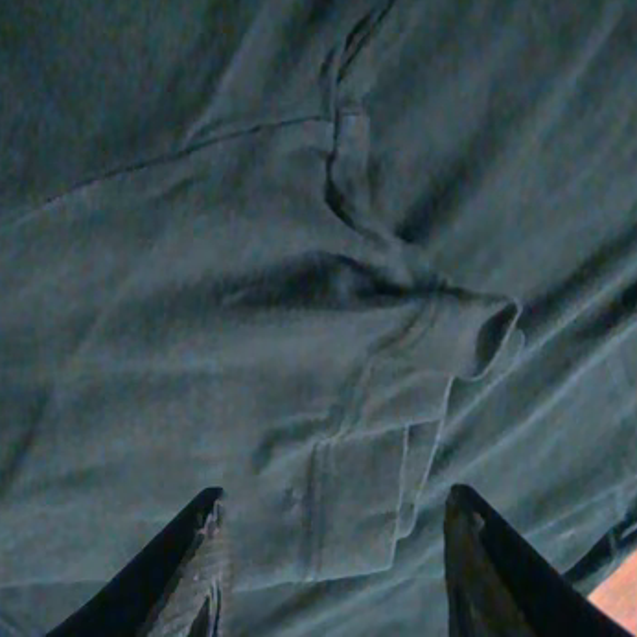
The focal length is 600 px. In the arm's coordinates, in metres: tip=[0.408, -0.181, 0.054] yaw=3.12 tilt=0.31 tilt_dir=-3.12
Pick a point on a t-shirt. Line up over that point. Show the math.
T-shirt: pixel (120, 251)
Where the gripper would land: (265, 344)
Gap right in the image ≈ -0.030 m
Gap up in the image ≈ 0.028 m
Image right, in the arm's axes = (cos(yaw), sin(yaw)) = (cos(3.12), sin(3.12)) = (-1.000, 0.022)
Image up, in the arm's axes = (-sin(yaw), cos(yaw)) = (-0.022, -1.000)
Move = gap right · image right + gap up · image up = -0.030 · (-1.000, 0.022) + 0.028 · (-0.022, -1.000) = (0.029, -0.029) m
Target = tip + move = (0.408, -0.181) + (0.029, -0.029) = (0.437, -0.210) m
Distance to move = √(0.029² + (-0.029)²) = 0.041 m
Lined up before the move (within 0.02 m)? 0.041 ≥ 0.02, so no
